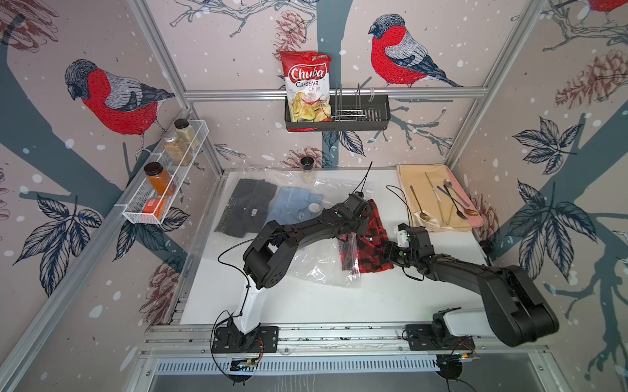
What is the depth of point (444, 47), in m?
0.857
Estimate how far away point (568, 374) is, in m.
0.676
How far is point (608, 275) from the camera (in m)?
0.568
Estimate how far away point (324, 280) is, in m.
0.856
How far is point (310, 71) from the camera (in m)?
0.826
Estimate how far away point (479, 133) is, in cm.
103.1
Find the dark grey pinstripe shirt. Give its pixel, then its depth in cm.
(246, 210), 103.2 cm
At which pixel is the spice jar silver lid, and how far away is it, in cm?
(177, 153), 77.5 cm
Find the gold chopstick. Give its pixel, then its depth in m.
(436, 193), 1.123 m
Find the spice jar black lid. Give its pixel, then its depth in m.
(185, 132), 0.821 m
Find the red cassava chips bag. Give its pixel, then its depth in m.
(307, 74), 0.830 m
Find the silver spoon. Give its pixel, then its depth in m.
(447, 183), 1.154 m
